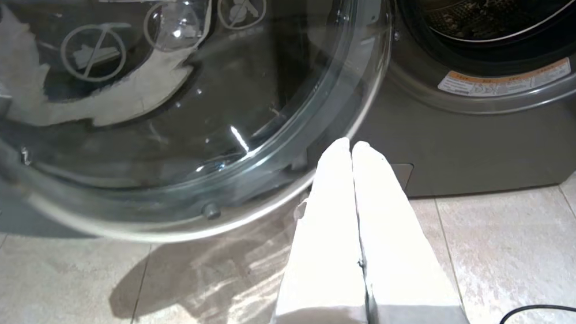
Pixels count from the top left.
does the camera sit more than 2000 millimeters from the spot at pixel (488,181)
Nope
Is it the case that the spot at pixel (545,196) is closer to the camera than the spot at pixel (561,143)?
Nope
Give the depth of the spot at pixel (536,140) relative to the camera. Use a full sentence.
By my estimate, the spot at pixel (536,140) is 753 millimeters from the camera.
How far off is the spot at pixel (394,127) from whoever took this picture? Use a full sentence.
The spot at pixel (394,127) lies at roughly 702 millimeters from the camera.
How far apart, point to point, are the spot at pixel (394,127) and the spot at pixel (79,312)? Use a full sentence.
The spot at pixel (394,127) and the spot at pixel (79,312) sit about 742 millimeters from each other.
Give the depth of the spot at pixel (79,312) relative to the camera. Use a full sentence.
From the viewpoint of this photo, the spot at pixel (79,312) is 790 millimeters away.
